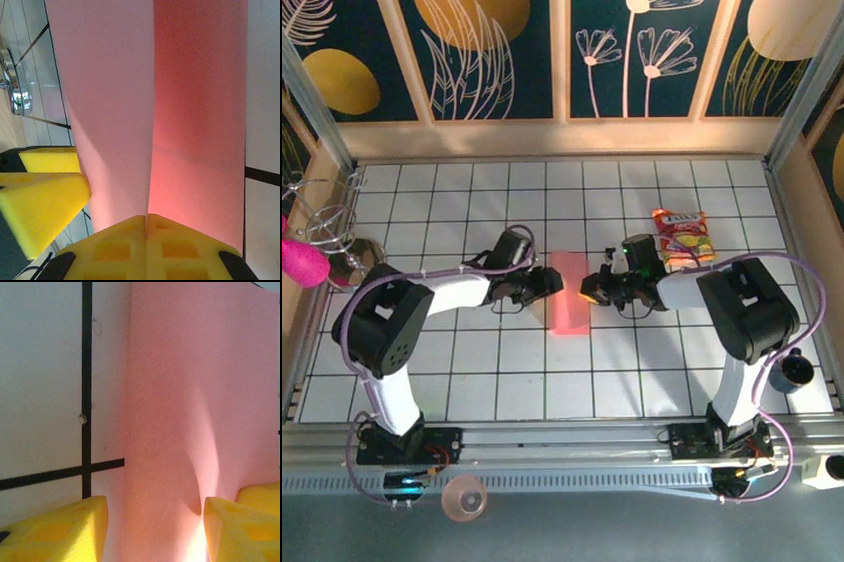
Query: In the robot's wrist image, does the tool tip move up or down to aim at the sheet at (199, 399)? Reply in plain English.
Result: In the wrist camera image, pointing straight at the sheet at (199, 399) requires the gripper to move up.
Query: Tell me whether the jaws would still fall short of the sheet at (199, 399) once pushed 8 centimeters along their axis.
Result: No.
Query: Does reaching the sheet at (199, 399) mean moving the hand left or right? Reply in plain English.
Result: To grasp the sheet at (199, 399), the jaws have to slide right.
